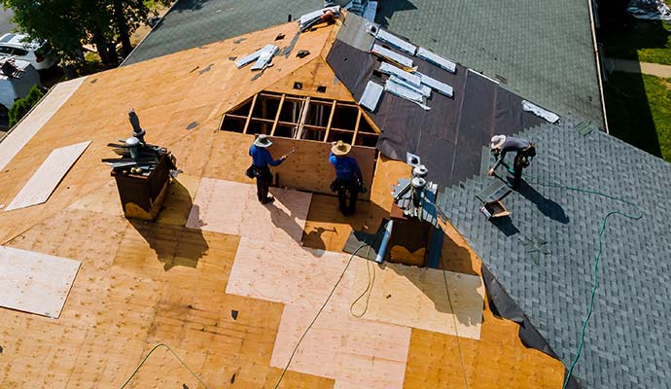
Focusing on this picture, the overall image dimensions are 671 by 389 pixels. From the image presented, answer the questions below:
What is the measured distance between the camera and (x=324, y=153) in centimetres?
1393

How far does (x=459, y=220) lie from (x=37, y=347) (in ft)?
34.6

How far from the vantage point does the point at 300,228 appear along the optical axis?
1380 cm

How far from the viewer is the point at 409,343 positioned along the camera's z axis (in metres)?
11.7

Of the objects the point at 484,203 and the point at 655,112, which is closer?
the point at 484,203

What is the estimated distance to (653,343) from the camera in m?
12.4

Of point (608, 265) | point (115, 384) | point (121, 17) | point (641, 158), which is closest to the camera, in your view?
point (115, 384)

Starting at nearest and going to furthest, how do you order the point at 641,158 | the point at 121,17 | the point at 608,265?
1. the point at 608,265
2. the point at 641,158
3. the point at 121,17

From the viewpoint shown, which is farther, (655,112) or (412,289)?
(655,112)

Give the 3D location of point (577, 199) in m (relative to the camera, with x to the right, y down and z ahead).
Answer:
(7.09, 0.16, 15.49)

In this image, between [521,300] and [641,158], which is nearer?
[521,300]

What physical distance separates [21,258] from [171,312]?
13.5ft

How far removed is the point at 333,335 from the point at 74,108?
45.9ft

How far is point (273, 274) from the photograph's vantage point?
12898 mm

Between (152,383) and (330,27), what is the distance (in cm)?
1286

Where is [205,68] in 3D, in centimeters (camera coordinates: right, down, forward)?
(-473, -459, 1923)

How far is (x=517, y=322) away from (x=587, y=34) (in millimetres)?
19847

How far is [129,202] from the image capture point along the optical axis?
13.4m

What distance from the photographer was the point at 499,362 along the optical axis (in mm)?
11469

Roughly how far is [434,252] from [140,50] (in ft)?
59.0

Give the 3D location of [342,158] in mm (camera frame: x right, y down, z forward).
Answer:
(175, -875, 12672)

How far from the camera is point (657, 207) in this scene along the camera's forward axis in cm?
1612

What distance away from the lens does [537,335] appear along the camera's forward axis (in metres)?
11.8
